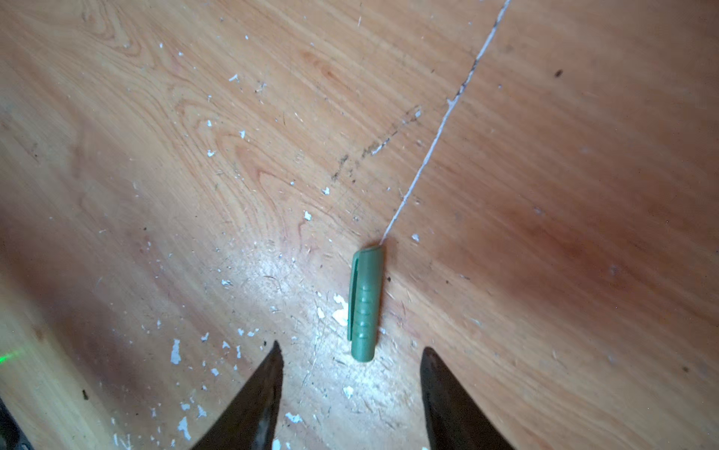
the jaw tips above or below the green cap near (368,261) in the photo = below
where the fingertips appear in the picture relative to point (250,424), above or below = above
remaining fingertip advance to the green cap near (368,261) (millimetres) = 44
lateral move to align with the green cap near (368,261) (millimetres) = 10 right
